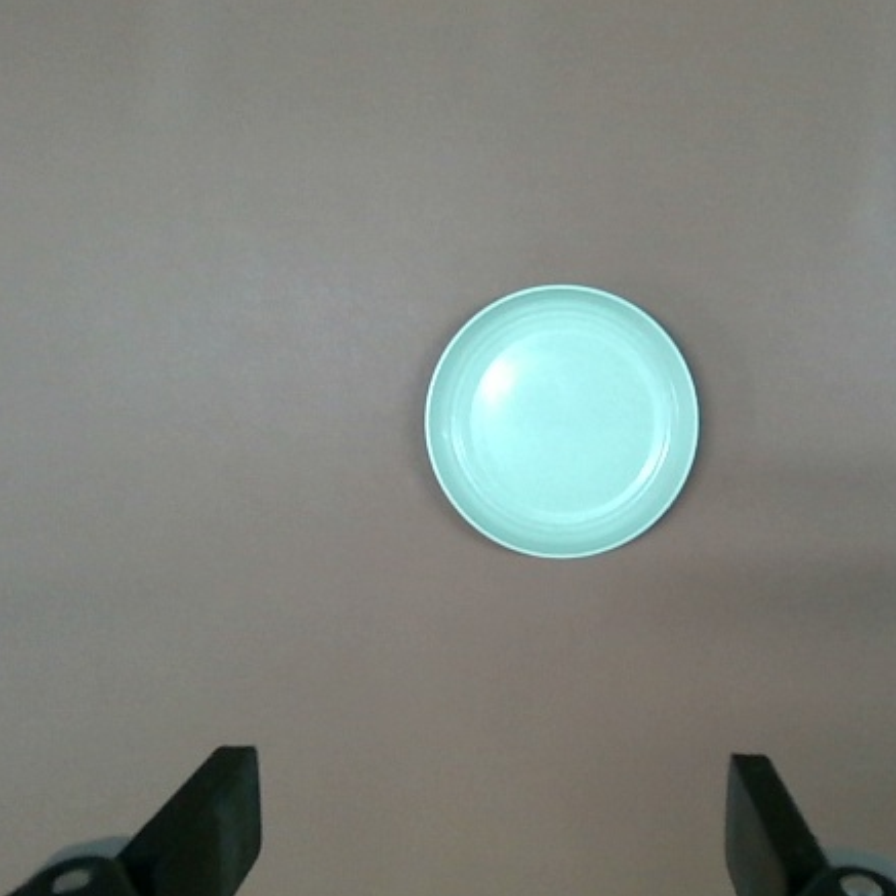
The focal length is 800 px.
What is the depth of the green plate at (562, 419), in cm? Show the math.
Real size ~ 20.2 cm
Edges: (425, 422), (700, 422)
Apparent size = 700 - 425 = 275 px
Depth = focal length * real size / apparent size = 800 * 20.2 / 275 = 58.8 cm
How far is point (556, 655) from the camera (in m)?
0.632
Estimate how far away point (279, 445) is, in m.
0.614
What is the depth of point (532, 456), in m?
0.607
